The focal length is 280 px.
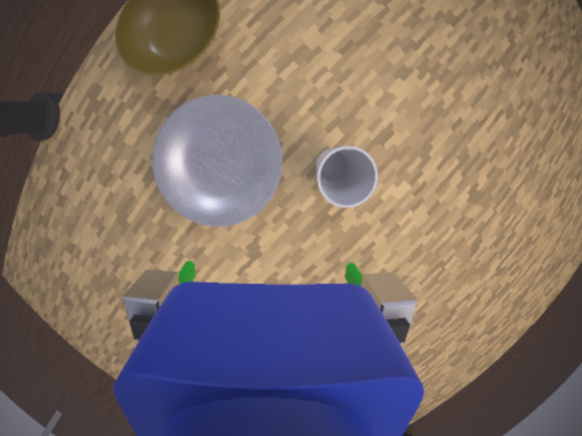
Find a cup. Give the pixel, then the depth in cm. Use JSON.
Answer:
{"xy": [346, 175], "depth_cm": 39.4}

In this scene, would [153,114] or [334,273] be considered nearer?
[153,114]

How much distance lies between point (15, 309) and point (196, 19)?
2.320 m

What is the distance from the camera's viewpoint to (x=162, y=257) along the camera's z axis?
17.19 inches

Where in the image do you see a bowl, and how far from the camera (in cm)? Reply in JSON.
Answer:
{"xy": [216, 161], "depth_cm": 38.7}

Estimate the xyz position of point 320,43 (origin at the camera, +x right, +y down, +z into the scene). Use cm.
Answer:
(4.5, -24.6, 34.4)

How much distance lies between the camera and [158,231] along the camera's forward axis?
0.421 metres

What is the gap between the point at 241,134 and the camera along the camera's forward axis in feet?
1.238

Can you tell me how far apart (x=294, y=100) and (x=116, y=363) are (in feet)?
2.253

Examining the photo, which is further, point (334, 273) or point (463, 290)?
point (463, 290)

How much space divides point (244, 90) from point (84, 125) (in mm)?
277

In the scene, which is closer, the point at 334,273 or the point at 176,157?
the point at 176,157

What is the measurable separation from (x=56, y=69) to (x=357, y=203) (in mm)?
1443

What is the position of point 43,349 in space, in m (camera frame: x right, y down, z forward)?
(-1.868, 1.033, 1.391)

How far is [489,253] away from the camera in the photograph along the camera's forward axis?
463mm

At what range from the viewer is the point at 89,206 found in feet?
1.320

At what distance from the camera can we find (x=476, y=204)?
42.9cm

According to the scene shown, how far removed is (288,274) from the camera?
45.3cm

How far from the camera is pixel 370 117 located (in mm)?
380
